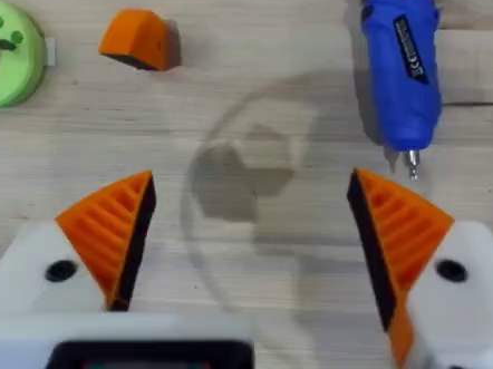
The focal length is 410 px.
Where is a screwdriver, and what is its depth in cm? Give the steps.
Position in the image: (400, 12)
Edges: (371, 76), (436, 67)
Apparent span = sqrt((436 - 371)**2 + (76 - 67)**2) = 66 px
Physical span ~ 4.5 cm
Depth = focal length * physical span / apparent span = 410 * 4.5 / 66 = 28.0 cm
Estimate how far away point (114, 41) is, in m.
0.25
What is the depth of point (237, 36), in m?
0.33
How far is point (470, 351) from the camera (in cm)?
8.6
